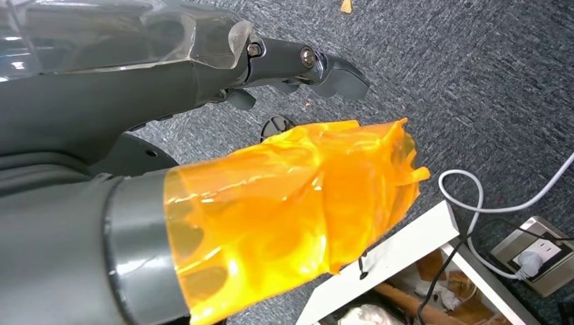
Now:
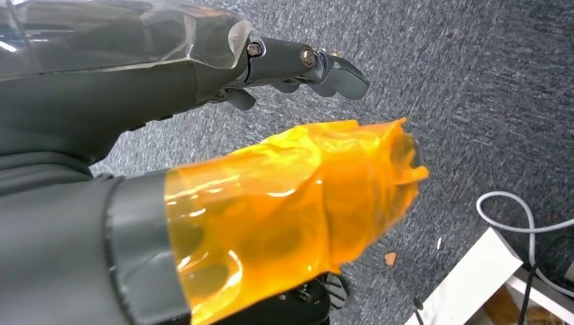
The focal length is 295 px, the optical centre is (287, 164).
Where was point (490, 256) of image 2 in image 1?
[437, 224]
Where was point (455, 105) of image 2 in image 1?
[450, 80]
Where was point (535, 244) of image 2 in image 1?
[476, 222]
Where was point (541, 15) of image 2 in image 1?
[563, 5]
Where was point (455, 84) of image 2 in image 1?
[456, 59]
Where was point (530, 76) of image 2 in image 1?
[528, 67]
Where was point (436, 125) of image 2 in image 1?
[427, 96]
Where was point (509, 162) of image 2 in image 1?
[480, 146]
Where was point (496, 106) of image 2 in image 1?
[487, 90]
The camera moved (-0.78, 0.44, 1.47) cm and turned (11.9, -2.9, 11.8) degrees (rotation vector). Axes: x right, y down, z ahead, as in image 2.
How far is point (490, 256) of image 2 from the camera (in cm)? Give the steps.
In image 1: (437, 224)
Lens distortion: small
With the camera's turn undone = (437, 224) rotated by (-11.9, 2.9, -11.8) degrees = (482, 256)
Disparity in x = 482 - 490 = -8 px, too small to triangulate
Estimated depth ~ 48.0 cm
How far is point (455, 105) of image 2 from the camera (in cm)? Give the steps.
In image 1: (450, 80)
Lens distortion: small
With the camera's turn undone = (450, 80) rotated by (-11.9, 2.9, -11.8) degrees = (447, 110)
Disparity in x = 447 - 455 = -8 px, too small to triangulate
Estimated depth ~ 55.8 cm
